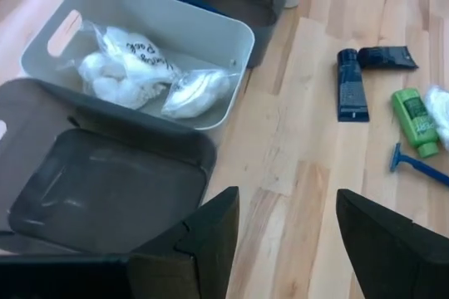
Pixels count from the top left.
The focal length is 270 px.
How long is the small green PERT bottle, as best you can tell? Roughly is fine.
10 centimeters

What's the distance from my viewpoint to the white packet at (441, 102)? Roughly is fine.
35 centimeters

